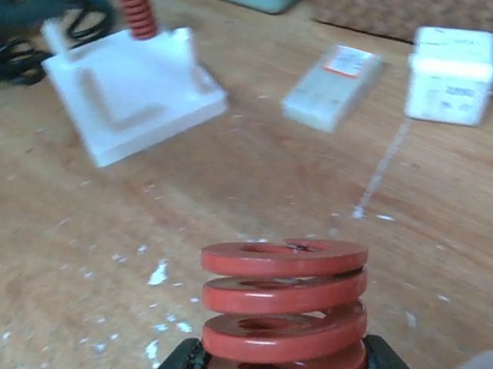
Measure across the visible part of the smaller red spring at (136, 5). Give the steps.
True size ≈ 2.8 cm
Edges: (121, 10), (150, 1)
Apparent size = √((150 - 121)² + (10 - 1)²) = 30 px
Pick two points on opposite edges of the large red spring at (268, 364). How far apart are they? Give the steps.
True size ≈ 2.4 cm
Edges: (209, 364), (365, 364)
Apparent size = 365 - 209 = 156 px
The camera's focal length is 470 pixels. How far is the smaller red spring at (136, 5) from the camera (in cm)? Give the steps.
Distance from the camera = focal length · true size / apparent size = 470 · 2.8 / 30 = 43.9 cm
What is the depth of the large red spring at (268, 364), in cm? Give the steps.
Distance from the camera = focal length · true size / apparent size = 470 · 2.4 / 156 = 7.2 cm
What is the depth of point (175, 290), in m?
0.299
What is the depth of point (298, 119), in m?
0.389
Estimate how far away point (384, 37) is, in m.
0.461
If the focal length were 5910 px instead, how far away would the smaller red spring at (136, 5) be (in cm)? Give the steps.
Distance from the camera = focal length · true size / apparent size = 5910 · 2.8 / 30 = 551.6 cm
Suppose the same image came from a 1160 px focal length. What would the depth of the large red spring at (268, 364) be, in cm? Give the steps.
Distance from the camera = focal length · true size / apparent size = 1160 · 2.4 / 156 = 17.8 cm
